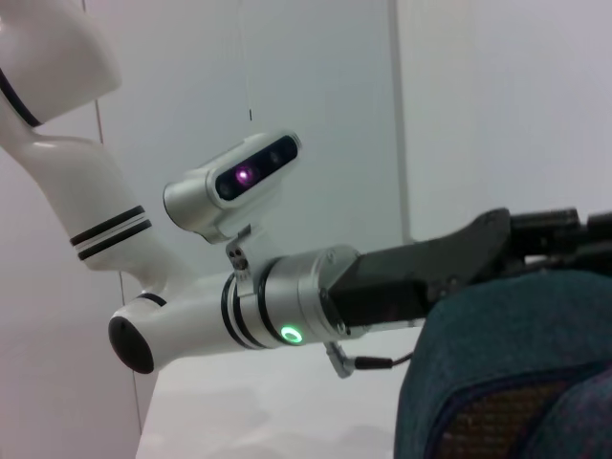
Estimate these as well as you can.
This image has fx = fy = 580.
camera-to-point at (353, 227) distance: 4.6 feet
dist the point at (387, 121) to the point at (588, 66): 2.2 feet
Euclidean the point at (354, 206)–the point at (173, 238): 1.4 feet
camera range to the point at (33, 226): 4.8 feet
the point at (353, 227) distance from the point at (33, 226): 2.6 feet
distance camera to the point at (83, 295): 4.9 feet
nearer to lens (the point at (387, 121) / the point at (588, 66)): the point at (588, 66)
lens-to-point at (354, 206) distance: 4.5 feet
